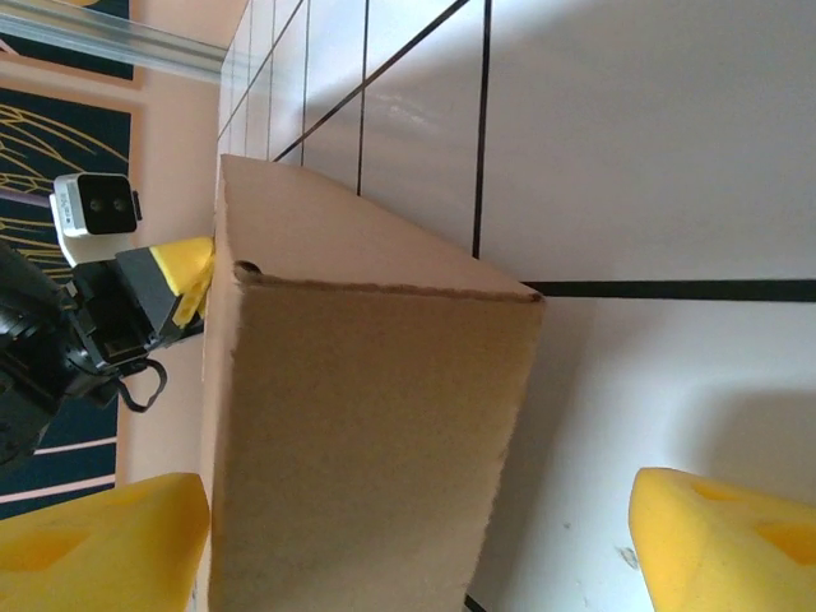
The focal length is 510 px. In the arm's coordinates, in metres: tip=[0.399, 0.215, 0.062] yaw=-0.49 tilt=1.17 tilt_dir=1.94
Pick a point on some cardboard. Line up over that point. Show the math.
Cardboard: at (370, 351)
Spot straight below the gripper: (603, 474)
Gap right in the image: about 0.004 m
Gap up in the image: about 0.026 m
Image right, in the arm's axes = (cos(yaw), sin(yaw)) = (cos(-0.49), sin(-0.49)) = (0.882, -0.471)
Image up, in the arm's axes = (-sin(yaw), cos(yaw)) = (0.471, 0.882)
Move = gap right * image right + gap up * image up = 0.004 * (0.882, -0.471) + 0.026 * (0.471, 0.882) = (0.016, 0.021) m
New position = tip + move = (0.399, 0.215) + (0.016, 0.021) = (0.415, 0.236) m
Distance to move = sqrt(0.016^2 + 0.021^2) = 0.026 m
Lined up to begin with (within 0.02 m)? 0.026 >= 0.02, so no
